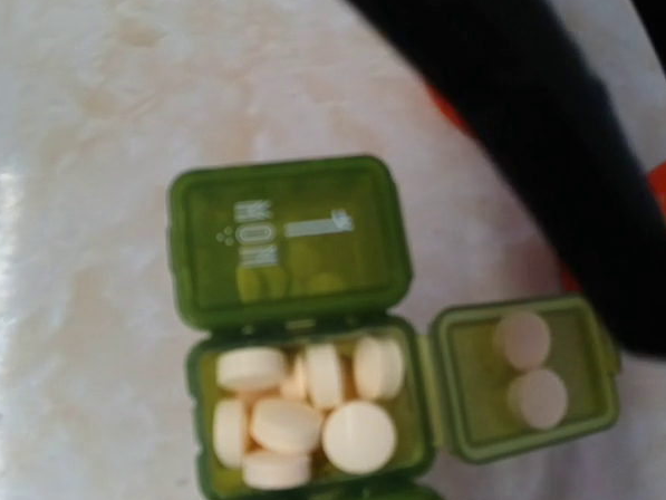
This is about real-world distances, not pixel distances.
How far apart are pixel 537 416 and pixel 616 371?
0.076ft

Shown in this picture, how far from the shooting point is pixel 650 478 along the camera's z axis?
0.204m

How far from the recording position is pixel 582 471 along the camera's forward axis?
0.654 feet

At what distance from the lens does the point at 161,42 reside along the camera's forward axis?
224 millimetres

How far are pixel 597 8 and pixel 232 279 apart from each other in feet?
0.951

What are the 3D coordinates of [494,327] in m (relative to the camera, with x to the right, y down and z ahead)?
(0.030, 0.015, 0.104)

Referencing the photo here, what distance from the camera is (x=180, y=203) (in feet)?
0.318

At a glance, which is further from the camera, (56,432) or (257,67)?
(257,67)

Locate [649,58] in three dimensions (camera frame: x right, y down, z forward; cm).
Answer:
(17.6, -10.6, 28.2)

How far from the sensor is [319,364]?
0.313 ft

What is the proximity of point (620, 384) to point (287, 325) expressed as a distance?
177 millimetres

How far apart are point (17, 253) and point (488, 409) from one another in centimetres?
16.6

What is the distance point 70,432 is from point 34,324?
3.9 cm

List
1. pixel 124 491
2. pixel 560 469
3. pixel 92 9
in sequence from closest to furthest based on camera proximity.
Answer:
pixel 124 491 < pixel 560 469 < pixel 92 9

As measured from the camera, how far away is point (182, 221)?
9.4cm

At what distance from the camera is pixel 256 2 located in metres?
0.240

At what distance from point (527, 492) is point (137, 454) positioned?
13.7 cm

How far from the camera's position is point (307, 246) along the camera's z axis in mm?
96

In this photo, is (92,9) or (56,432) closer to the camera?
(56,432)

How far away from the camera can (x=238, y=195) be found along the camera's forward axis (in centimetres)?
9.7

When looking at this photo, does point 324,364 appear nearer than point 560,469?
Yes

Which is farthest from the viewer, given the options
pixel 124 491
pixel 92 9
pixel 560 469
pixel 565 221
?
pixel 92 9

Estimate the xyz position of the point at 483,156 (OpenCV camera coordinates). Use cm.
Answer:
(6.4, -4.0, 23.6)
